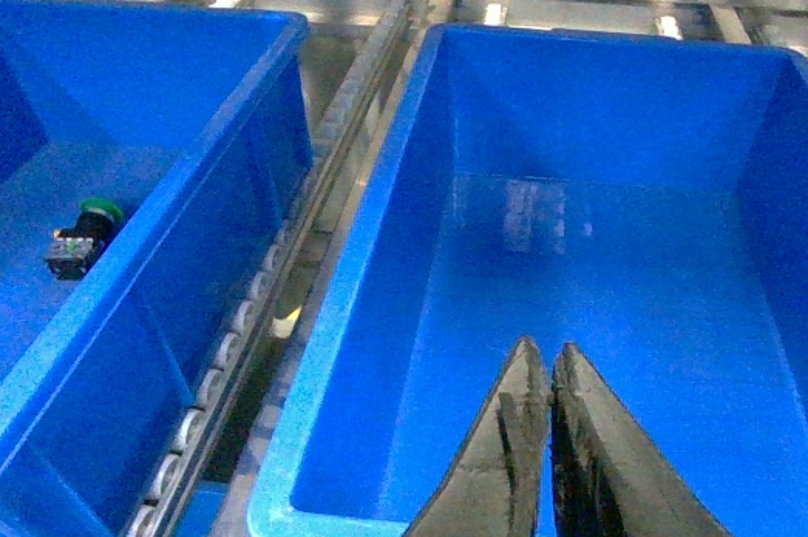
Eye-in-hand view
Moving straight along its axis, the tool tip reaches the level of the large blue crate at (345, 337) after 172 millimetres.
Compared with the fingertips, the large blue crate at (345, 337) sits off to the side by 84 millimetres to the left.
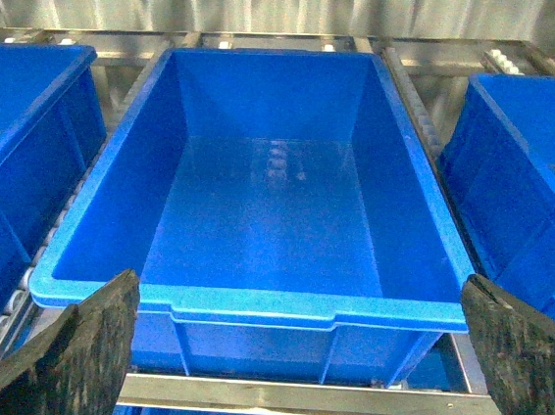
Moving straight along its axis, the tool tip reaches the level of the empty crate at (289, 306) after 128 millimetres.
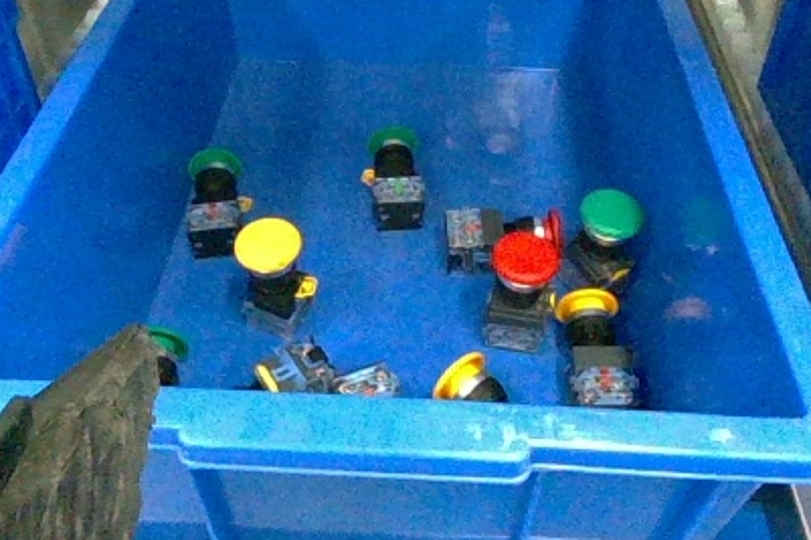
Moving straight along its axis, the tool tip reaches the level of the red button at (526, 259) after 325 millimetres.
